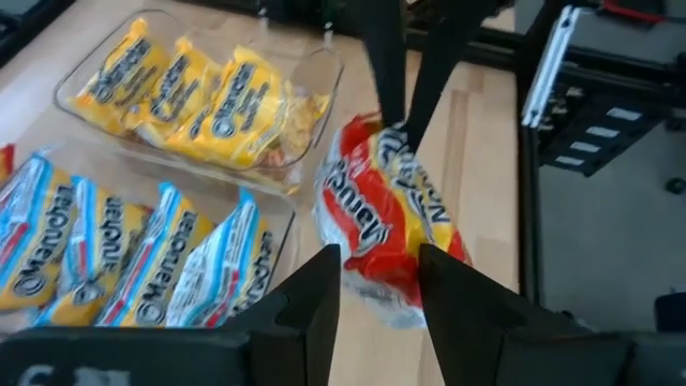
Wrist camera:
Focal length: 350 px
<question>Which way does the yellow packet near column 136, row 62 slide in the picture if it's pulled toward the red Maruchan packet near column 379, row 213, right or left?</question>
<answer>right</answer>
<question>Which half of the picture (right or left) would you mask so that the yellow packet near column 136, row 62 disappears?</question>
<answer>left</answer>
